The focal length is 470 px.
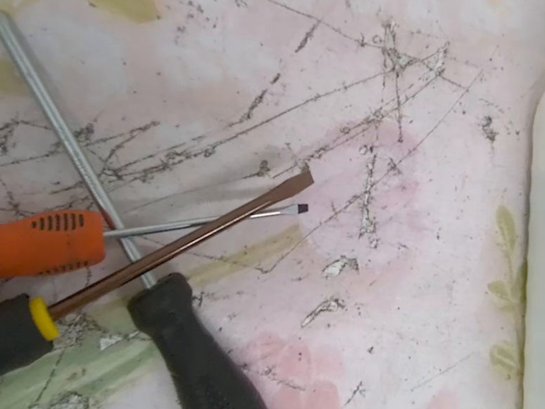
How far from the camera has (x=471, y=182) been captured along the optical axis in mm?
237

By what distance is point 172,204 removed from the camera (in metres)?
0.191

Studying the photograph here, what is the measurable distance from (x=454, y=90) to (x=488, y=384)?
0.473 feet

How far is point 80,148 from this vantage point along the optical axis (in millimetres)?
180

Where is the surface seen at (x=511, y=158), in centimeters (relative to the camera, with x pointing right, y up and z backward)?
(13.3, 2.4, -24.6)

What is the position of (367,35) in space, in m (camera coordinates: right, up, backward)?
(0.046, 0.076, -0.218)

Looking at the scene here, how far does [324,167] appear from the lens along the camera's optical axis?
0.210 m

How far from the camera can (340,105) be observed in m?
0.214

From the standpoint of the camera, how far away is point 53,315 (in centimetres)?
16.3

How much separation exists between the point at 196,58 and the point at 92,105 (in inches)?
1.63

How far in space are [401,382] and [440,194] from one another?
0.283 ft

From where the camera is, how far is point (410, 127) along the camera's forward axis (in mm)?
225

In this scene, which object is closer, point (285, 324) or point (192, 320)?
point (192, 320)

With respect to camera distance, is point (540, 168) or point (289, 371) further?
point (540, 168)

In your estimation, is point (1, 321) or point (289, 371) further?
point (289, 371)

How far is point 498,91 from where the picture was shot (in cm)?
24.4

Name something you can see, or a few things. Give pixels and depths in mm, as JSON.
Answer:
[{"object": "black screwdriver", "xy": [220, 390], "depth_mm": 173}]

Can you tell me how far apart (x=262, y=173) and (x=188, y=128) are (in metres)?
0.034
